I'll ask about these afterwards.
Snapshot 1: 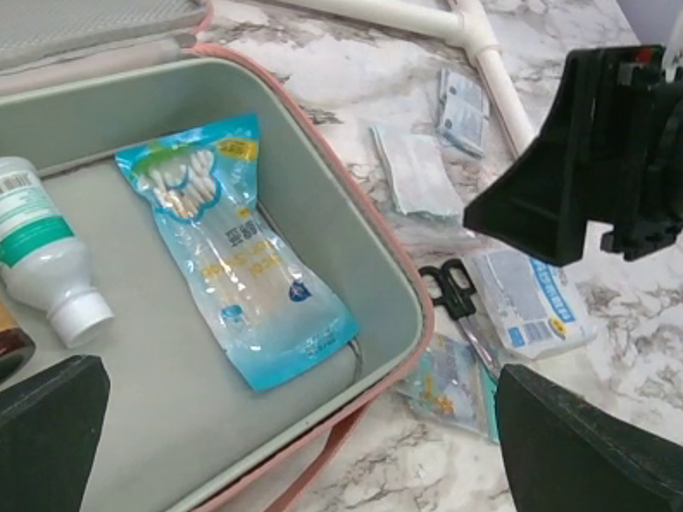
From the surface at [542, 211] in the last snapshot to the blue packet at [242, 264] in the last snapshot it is 18.0 centimetres.
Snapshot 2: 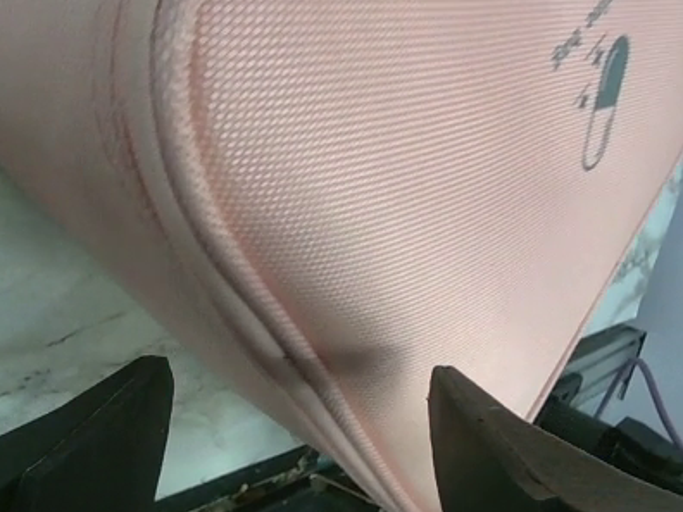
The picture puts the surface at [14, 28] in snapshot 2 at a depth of 11.9 centimetres.
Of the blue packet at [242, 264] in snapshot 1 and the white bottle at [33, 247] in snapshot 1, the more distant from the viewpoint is the blue packet.
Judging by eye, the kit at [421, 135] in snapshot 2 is 13.4 centimetres from the camera.
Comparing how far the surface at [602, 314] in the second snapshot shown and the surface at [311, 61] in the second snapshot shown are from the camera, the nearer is the surface at [311, 61] in the second snapshot shown.
